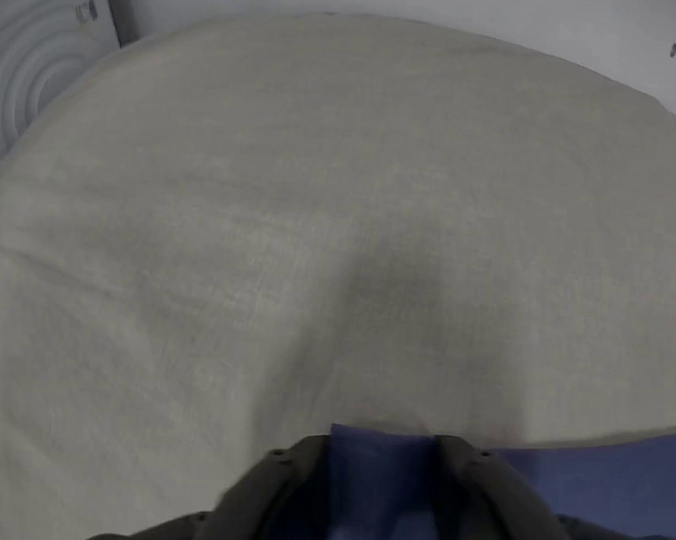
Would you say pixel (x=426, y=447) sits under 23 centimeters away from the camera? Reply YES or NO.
YES
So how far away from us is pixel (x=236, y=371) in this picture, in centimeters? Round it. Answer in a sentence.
Pixel (x=236, y=371) lies at roughly 12 centimeters from the camera.
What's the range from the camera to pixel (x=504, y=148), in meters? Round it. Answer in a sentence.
Pixel (x=504, y=148) has a depth from the camera of 0.20 meters.
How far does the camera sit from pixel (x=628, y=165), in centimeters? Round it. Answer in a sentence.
Looking through the camera, pixel (x=628, y=165) is about 20 centimeters away.
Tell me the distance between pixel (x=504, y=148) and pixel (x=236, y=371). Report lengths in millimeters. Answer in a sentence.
A string stretched from pixel (x=504, y=148) to pixel (x=236, y=371) would measure 226 millimeters.
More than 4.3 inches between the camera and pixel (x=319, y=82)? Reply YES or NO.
YES
